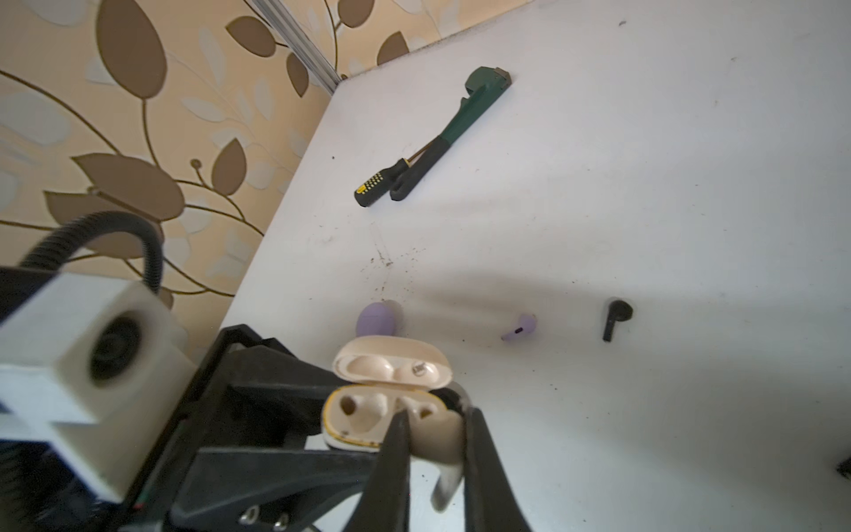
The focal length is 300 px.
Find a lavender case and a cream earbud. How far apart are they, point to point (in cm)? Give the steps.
Lavender case: at (375, 320), depth ~ 33.3 cm
Cream earbud: at (438, 438), depth ~ 8.5 cm
Difference in the image plane ~ 7.1 cm
Depth difference = 33.3 - 8.5 = 24.8 cm
Straight-line distance = sqrt(difference in the image plane**2 + depth difference**2) = sqrt(7.1**2 + 24.8**2) = 25.8 cm
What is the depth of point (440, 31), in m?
0.592
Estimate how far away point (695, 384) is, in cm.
20.2
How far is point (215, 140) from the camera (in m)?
0.573
